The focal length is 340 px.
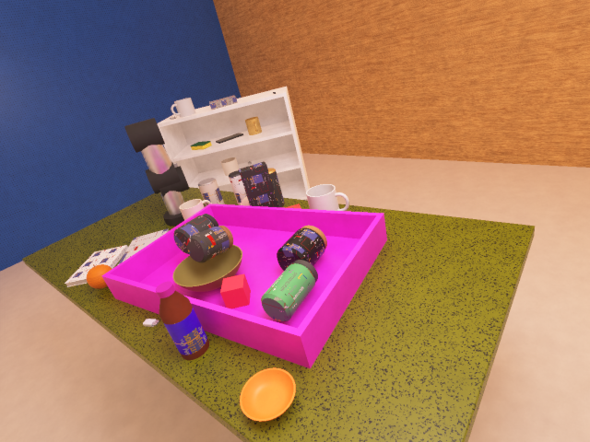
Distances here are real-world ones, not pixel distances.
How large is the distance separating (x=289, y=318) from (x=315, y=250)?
18.0cm

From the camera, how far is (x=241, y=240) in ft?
3.32

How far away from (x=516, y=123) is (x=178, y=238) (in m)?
2.42

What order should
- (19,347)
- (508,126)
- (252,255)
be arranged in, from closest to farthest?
(252,255), (19,347), (508,126)

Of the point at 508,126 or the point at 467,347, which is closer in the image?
the point at 467,347

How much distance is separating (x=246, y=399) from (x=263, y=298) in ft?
0.59

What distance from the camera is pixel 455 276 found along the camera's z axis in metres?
0.67

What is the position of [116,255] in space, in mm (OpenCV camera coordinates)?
(-575, 111, 1094)

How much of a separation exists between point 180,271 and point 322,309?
0.43m

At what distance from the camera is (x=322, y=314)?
0.58 meters

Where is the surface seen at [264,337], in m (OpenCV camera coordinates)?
(-0.054, 0.202, 0.588)

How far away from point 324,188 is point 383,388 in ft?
2.06

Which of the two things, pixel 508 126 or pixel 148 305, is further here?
pixel 508 126

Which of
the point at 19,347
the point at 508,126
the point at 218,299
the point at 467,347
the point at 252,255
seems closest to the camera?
the point at 467,347

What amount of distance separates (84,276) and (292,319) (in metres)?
0.72

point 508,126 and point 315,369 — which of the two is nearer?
point 315,369

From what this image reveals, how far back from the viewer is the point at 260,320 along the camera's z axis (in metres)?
0.58

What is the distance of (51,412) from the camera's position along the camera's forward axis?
1.41 meters

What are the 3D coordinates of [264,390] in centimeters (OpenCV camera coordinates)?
(-4.9, 27.0, 53.9)

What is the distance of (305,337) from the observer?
0.54 m

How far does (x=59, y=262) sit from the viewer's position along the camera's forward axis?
1.19 meters

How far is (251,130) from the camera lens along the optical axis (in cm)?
178.5

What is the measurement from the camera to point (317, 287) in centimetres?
73.6
